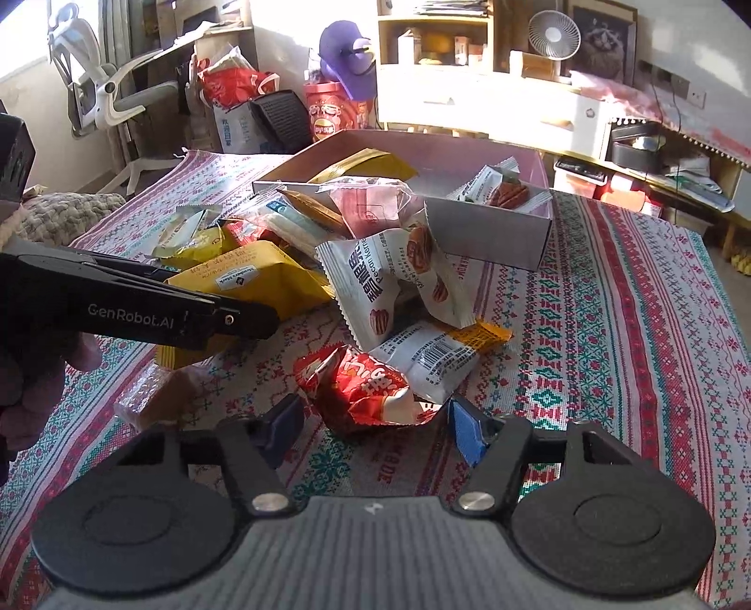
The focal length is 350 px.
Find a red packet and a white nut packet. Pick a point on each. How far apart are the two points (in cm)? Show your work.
Red packet: pixel (356, 392), depth ~ 12.7 cm
White nut packet: pixel (364, 270), depth ~ 17.7 cm
Gap in the image plane ~ 5.2 cm
Depth gap = 17.7 - 12.7 = 5.0 cm
Distance = sqrt(gap in the image plane**2 + depth gap**2) = sqrt(5.2**2 + 5.0**2) = 7.2 cm
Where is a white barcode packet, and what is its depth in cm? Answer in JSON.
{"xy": [434, 361], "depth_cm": 16.5}
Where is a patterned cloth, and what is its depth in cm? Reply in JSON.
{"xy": [627, 335], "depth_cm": 19.0}
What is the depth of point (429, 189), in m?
0.350
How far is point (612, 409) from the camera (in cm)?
15.2
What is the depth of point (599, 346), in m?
0.186
